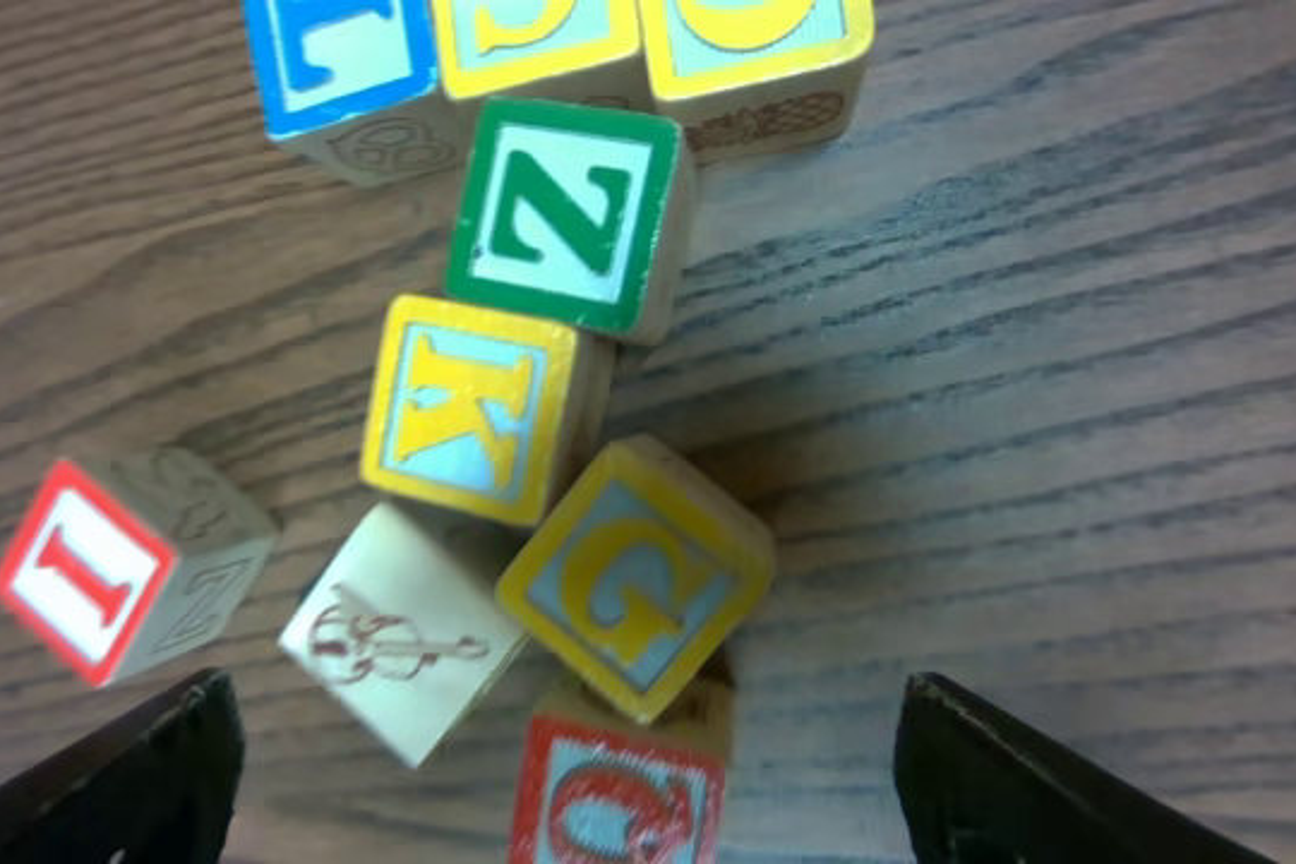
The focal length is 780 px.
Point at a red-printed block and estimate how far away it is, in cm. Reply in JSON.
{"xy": [620, 805], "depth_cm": 11.2}
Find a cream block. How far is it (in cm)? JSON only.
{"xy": [392, 637], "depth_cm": 12.1}
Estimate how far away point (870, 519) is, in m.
0.13
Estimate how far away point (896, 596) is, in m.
0.13
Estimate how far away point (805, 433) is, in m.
0.14
